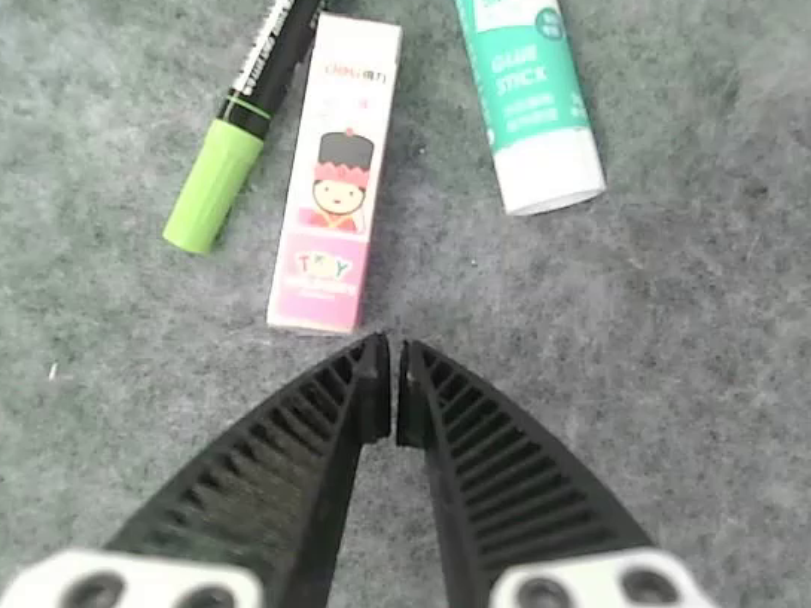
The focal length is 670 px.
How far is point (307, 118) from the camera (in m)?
0.12
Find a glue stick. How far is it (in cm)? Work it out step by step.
Position in the image: (518, 43)
Edges: (470, 58), (566, 34)
Span in pixels = √((566 - 470)² + (58 - 34)²) = 99 px
True span ≈ 1.9 cm
Depth = focal length × true span / span in pixels = 670 × 1.9 / 99 = 12.9 cm
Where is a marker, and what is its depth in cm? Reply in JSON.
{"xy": [268, 73], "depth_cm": 12.8}
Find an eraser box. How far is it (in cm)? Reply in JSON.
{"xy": [337, 179], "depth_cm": 12.1}
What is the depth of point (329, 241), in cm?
12.0
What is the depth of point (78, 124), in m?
0.13
